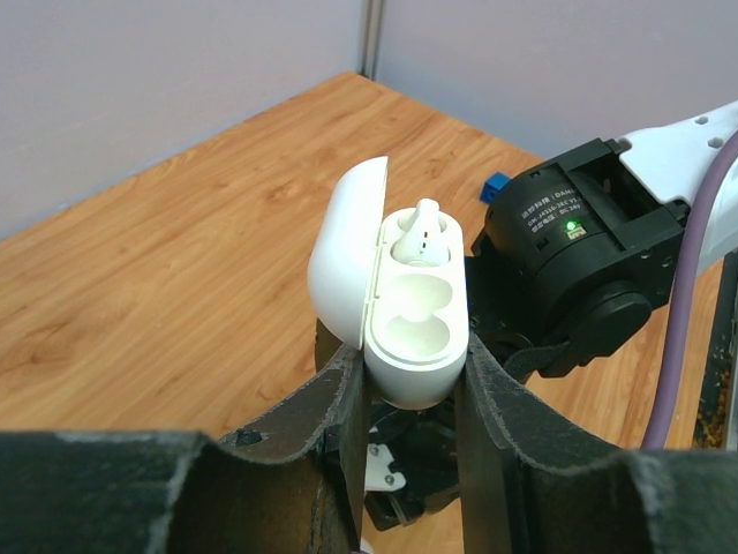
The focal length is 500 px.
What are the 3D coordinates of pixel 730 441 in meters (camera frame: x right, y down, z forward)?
(0.372, 0.170, 0.472)

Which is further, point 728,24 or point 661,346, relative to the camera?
point 728,24

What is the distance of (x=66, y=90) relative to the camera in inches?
21.29

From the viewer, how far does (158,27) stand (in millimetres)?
589

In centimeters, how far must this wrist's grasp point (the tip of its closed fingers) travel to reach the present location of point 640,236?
11.0

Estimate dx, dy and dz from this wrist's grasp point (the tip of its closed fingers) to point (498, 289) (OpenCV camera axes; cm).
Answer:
(4.9, -1.3, 9.1)

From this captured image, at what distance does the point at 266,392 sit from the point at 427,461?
21.3 centimetres

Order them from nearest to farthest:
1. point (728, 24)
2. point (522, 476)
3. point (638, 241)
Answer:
point (522, 476)
point (638, 241)
point (728, 24)

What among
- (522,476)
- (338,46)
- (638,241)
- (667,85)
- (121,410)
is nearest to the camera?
(522,476)

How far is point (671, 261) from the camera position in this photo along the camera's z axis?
19.6 centimetres

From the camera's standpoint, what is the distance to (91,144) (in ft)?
1.945

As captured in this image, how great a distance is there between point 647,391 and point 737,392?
0.113 meters

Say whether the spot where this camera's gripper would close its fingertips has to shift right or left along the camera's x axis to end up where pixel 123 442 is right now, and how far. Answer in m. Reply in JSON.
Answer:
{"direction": "left", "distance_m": 0.031}

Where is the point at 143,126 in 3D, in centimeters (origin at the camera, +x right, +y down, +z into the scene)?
(-27.2, -18.3, 63.6)

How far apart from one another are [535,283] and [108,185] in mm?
586

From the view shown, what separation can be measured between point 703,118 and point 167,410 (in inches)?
17.34

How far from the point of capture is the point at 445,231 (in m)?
0.136

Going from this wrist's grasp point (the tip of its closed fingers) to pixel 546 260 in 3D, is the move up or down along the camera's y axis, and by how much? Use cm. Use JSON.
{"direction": "up", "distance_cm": 2.6}

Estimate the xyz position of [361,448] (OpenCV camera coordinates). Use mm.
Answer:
(-1, 40, 116)

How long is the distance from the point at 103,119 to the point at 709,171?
1.984 ft

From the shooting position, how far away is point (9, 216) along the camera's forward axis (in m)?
0.555

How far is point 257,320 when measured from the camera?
520 mm

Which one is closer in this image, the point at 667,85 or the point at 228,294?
the point at 228,294

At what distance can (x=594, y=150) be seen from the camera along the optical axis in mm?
221

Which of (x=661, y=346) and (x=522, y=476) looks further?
(x=661, y=346)

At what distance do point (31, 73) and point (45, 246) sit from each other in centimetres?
17.0

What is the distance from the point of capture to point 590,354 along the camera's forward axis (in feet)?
0.704
